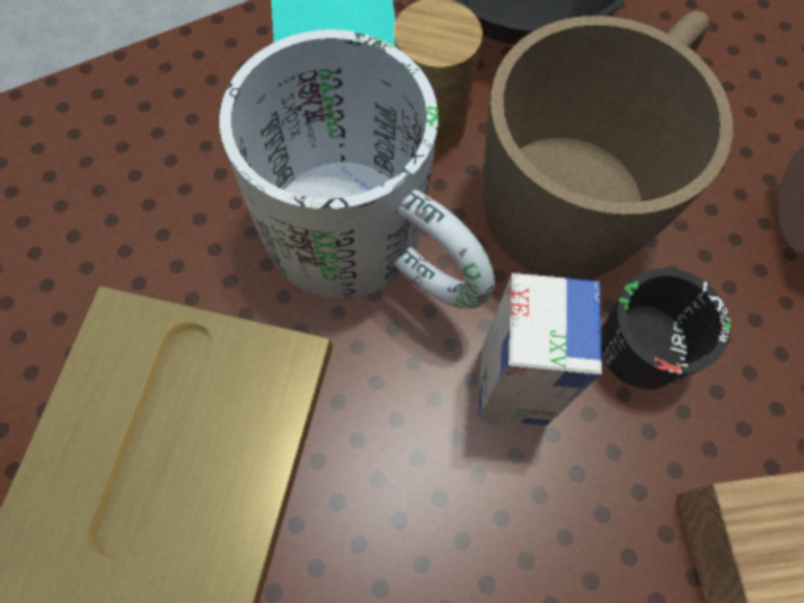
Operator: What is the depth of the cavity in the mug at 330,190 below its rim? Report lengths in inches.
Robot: 3
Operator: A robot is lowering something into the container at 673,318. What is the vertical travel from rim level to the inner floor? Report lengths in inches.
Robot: 1
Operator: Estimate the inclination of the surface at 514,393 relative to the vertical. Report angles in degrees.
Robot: 0
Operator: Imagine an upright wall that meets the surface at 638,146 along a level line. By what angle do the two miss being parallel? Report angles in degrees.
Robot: 8
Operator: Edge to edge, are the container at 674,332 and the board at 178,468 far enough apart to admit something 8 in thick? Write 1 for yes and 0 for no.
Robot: 0
